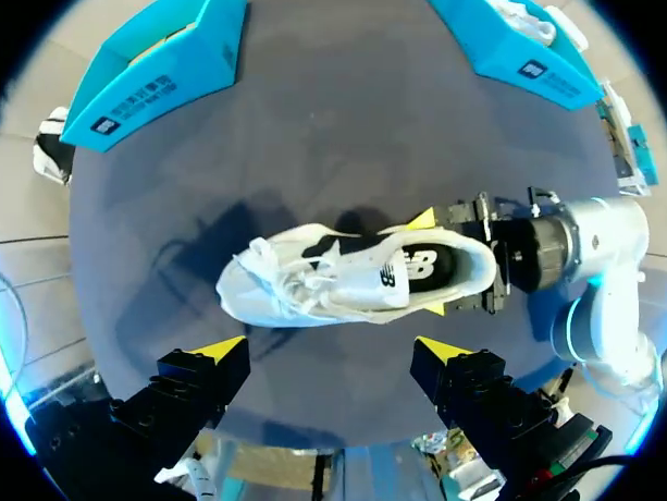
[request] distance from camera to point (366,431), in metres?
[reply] 0.300
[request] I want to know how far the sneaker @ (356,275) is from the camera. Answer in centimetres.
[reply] 18.8
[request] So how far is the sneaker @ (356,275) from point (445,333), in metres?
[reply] 0.198
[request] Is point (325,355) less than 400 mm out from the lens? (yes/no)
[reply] Yes
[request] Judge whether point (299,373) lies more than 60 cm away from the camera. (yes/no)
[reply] No
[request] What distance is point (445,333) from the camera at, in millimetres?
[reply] 285
